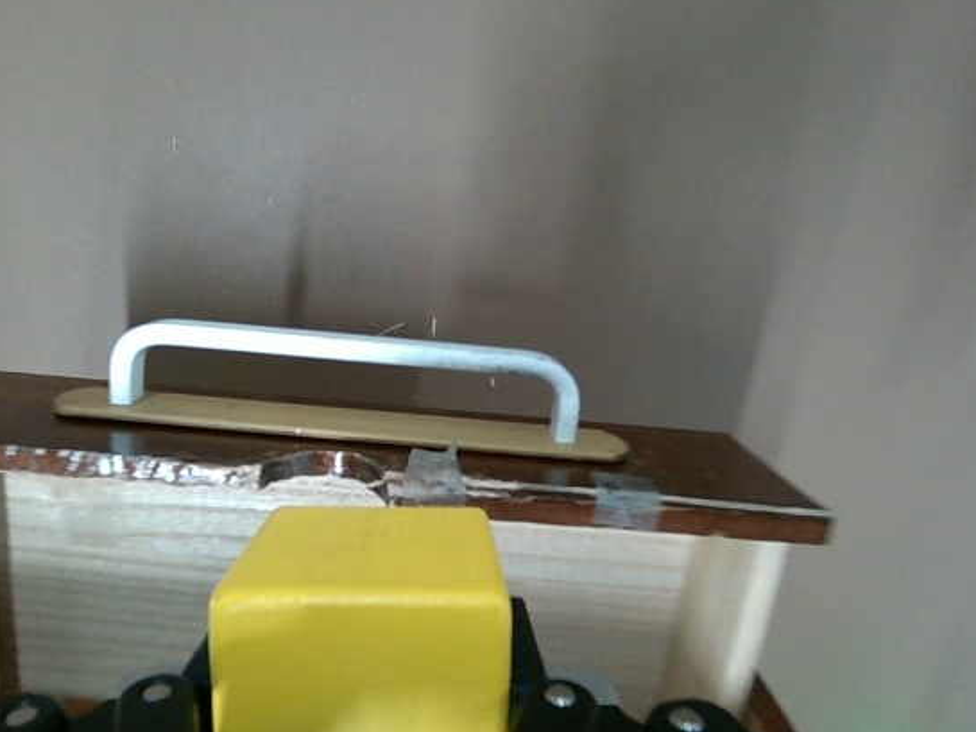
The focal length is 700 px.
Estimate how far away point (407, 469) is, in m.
0.227
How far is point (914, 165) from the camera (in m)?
0.369
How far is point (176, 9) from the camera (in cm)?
35.1
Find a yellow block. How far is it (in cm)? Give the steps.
Pixel: (360, 620)
Edges: (212, 658), (509, 658)
Span in the image = 509 - 212 = 297 px
Real span: about 5.0 cm
Distance from the camera = focal length * real span / span in the image = 700 * 5.0 / 297 = 11.8 cm
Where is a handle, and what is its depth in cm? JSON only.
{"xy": [165, 333], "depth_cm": 24.3}
